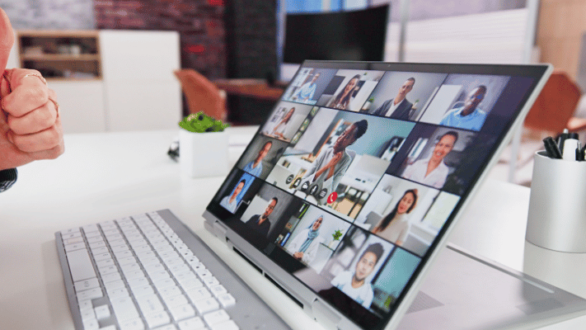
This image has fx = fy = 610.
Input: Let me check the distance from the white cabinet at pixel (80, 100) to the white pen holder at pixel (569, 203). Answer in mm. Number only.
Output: 4226
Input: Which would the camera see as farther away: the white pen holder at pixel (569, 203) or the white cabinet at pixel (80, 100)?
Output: white cabinet
